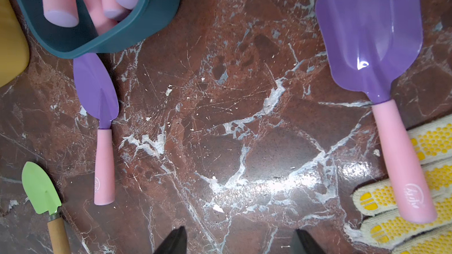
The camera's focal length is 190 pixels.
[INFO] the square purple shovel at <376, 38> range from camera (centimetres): 16.6
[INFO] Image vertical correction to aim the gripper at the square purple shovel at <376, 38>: up
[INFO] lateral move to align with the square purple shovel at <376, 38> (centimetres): 11.9 right
